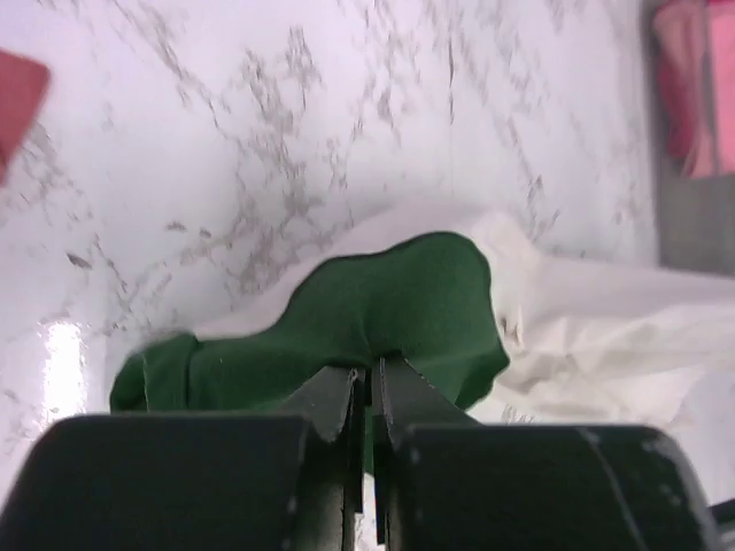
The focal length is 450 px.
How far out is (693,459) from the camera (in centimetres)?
55.8

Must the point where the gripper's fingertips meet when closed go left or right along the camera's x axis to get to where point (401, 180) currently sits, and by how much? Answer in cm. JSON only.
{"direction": "right", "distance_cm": 2.6}

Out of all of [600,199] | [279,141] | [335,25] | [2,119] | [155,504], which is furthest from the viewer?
[600,199]

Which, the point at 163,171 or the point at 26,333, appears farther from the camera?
the point at 163,171

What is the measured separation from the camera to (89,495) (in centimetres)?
3.1

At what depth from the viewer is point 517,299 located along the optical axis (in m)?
0.420

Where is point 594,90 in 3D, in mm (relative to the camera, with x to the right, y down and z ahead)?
(259, -220, 525)

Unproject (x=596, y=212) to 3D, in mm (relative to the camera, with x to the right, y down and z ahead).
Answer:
(254, -74, 510)

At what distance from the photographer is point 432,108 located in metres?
0.422

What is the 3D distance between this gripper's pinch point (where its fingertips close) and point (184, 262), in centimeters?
21.8

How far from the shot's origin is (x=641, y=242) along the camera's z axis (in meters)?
0.541

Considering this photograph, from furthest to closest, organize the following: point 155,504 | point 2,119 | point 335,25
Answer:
1. point 335,25
2. point 2,119
3. point 155,504

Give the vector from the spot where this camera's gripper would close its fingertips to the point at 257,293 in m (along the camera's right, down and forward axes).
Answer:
(-0.086, -0.007, 0.191)

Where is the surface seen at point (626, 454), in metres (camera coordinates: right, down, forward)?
(0.018, 0.013, 0.032)

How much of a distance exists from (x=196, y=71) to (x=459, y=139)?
0.781 ft

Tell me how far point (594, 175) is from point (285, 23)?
0.369 m

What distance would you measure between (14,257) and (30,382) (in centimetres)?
7.8

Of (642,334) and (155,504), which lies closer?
(155,504)

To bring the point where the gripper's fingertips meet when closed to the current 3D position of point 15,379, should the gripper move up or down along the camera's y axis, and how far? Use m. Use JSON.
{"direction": "down", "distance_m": 0.044}

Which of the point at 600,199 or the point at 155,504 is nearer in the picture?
the point at 155,504

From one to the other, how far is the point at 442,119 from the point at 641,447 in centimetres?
42.8

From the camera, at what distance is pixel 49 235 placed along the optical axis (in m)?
0.285

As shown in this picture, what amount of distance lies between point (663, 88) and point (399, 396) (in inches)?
25.87

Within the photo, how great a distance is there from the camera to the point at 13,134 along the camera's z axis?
0.914ft

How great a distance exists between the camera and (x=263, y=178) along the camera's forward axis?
0.348 metres

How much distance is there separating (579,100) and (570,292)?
23.8 centimetres

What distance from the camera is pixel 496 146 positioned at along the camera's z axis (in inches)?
17.84
